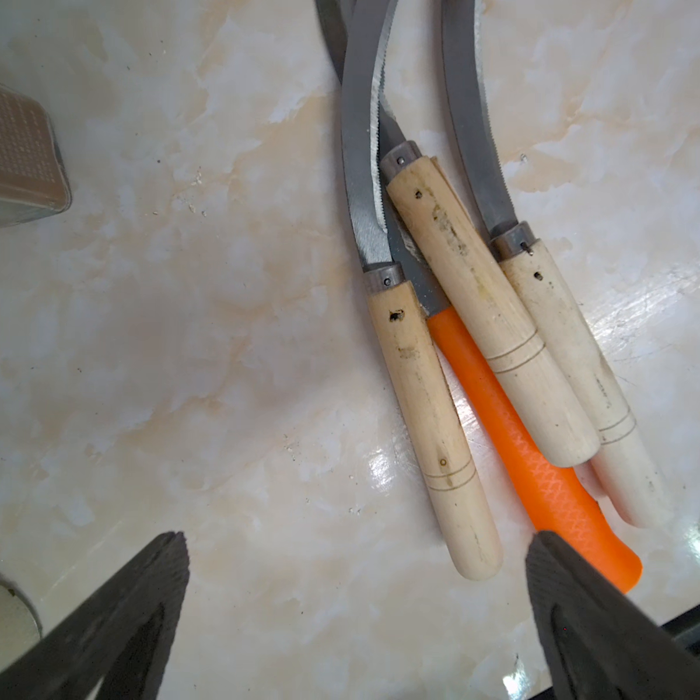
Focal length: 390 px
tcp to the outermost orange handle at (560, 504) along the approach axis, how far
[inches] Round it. 2 inches.
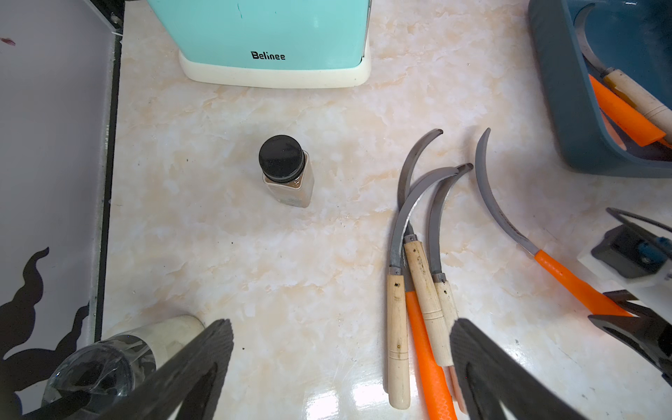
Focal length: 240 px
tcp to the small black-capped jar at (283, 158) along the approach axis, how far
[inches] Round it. 6 inches.
